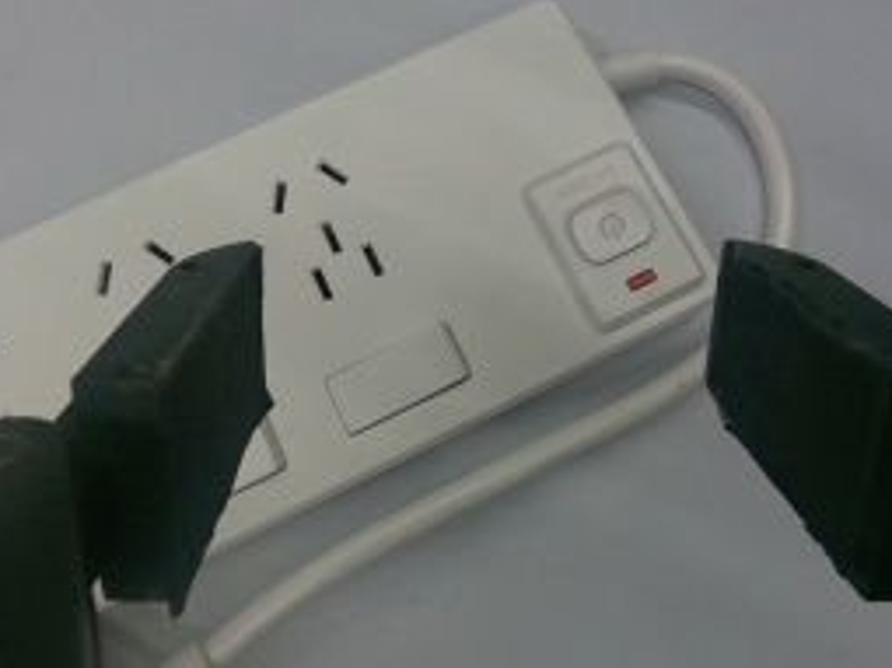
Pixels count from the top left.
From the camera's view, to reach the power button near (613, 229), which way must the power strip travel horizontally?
right

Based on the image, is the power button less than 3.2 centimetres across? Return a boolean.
True

